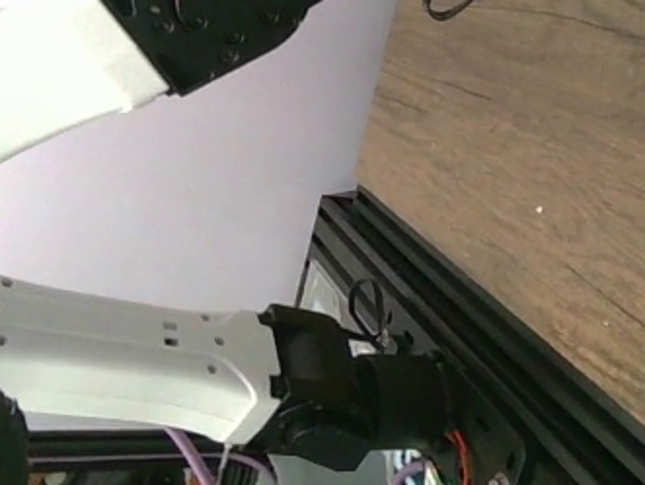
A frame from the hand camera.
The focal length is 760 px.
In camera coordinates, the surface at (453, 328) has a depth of 538 mm.
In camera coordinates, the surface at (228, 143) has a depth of 742 mm.
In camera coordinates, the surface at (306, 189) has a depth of 789 mm.
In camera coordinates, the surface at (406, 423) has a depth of 500 mm.
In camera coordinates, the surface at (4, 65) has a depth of 256 mm.
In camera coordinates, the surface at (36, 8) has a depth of 241 mm.
